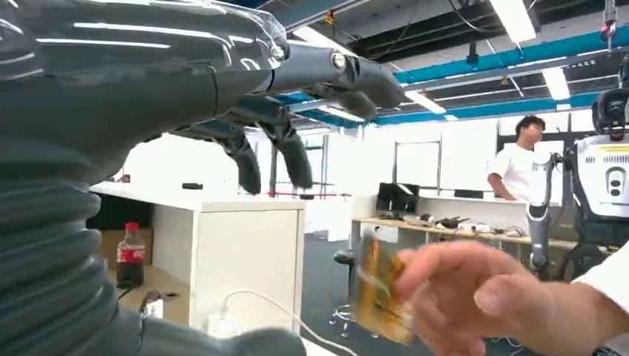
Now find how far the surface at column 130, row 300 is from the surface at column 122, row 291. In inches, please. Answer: 2.0 inches
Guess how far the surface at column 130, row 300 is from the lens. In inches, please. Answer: 29.1 inches
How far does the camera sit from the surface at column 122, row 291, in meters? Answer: 0.771 meters
